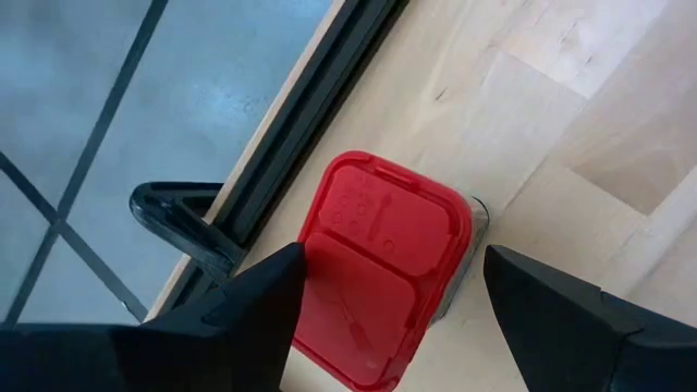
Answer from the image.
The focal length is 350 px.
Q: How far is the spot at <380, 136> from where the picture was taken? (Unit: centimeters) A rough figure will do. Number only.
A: 18
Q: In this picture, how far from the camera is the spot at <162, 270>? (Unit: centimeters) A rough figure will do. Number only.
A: 131
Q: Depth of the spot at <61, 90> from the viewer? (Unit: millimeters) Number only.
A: 1492
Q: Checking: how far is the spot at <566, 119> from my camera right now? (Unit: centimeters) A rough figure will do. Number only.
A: 16
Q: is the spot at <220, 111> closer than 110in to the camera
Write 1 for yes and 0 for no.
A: 1
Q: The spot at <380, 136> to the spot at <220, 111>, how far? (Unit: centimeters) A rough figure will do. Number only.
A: 117
